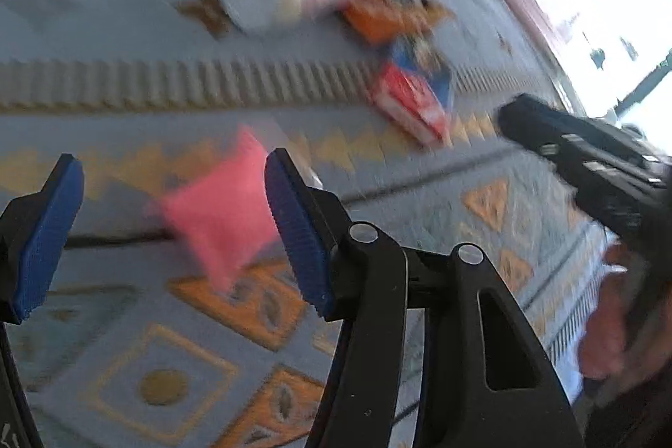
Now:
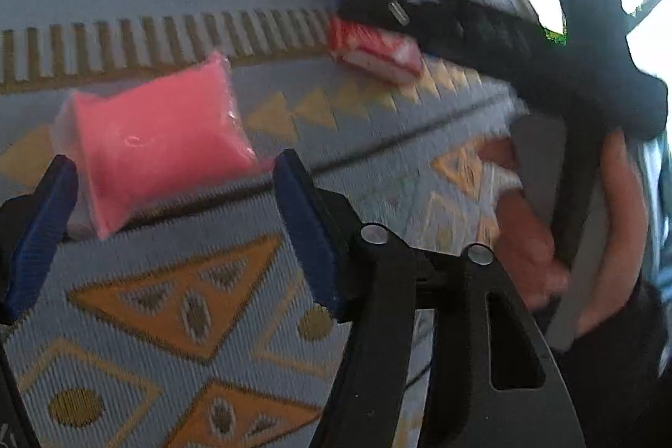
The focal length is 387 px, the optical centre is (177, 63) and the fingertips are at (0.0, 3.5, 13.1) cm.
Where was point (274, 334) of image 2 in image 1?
[331, 328]
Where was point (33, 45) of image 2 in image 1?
[142, 75]
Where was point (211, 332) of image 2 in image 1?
[282, 323]
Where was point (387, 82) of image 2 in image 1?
[415, 137]
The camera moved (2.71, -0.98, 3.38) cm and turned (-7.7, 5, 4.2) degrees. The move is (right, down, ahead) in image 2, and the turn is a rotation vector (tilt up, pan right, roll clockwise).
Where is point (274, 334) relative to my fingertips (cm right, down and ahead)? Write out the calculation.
In image 1: (331, 328)
Lens distortion: too large to triangulate
Depth ≈ 12.1 cm
Right of the camera ≈ 3.8 cm
Down from the camera ≈ 10.6 cm
Offset = (right, down, depth) - fingertips = (3.8, 10.6, 12.1) - (0.0, 3.5, 13.1) = (3.8, 7.1, -1.0) cm
Between the fingers? no
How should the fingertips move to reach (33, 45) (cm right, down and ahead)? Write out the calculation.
In image 1: (142, 75)
Lens distortion: too large to triangulate
Depth ≈ 15.6 cm
Right of the camera ≈ -6.1 cm
Down from the camera ≈ -0.7 cm
Offset = (right, down, depth) - fingertips = (-6.1, -0.7, 15.6) - (0.0, 3.5, 13.1) = (-6.1, -4.2, 2.5) cm
Between the fingers? no
